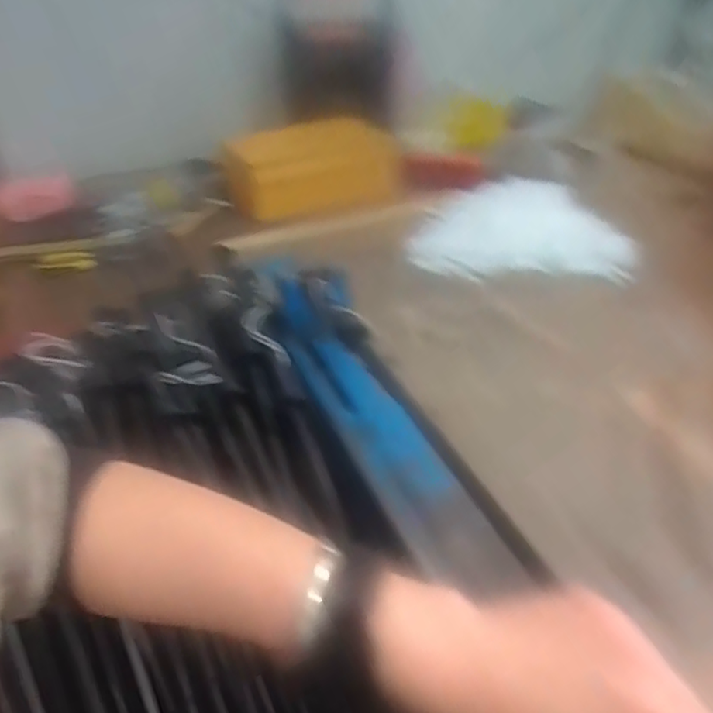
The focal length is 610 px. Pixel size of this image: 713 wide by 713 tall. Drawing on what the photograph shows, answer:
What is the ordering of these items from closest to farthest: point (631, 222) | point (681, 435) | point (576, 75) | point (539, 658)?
point (539, 658)
point (681, 435)
point (631, 222)
point (576, 75)

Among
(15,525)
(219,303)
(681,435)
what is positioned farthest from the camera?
(219,303)

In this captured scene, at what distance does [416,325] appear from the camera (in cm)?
86.7

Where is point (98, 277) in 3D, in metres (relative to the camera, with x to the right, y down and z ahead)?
(-0.451, -0.137, 1.060)

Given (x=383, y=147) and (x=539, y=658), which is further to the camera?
(x=383, y=147)

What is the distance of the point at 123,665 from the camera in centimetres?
33.4

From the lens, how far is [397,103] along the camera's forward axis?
138.4cm

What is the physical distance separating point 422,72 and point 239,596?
139.3cm

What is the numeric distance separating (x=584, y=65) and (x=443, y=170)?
2.819 feet

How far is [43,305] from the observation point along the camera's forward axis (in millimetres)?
1138

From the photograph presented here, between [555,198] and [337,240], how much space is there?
1.220 ft

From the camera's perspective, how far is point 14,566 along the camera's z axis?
0.757 feet

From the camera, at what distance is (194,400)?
503 mm

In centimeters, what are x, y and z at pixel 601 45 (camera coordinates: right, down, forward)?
(65.1, -82.9, 161.9)

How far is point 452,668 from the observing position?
25.6 centimetres

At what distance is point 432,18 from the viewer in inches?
52.83

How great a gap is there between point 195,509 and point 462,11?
57.63 inches

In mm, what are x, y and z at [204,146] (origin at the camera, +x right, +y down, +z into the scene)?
(-259, -356, 1033)

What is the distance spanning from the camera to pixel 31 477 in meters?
0.24

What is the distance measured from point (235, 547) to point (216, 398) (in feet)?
0.85

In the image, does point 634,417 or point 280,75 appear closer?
point 634,417

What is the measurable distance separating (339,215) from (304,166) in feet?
0.34

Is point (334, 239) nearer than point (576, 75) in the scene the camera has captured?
Yes
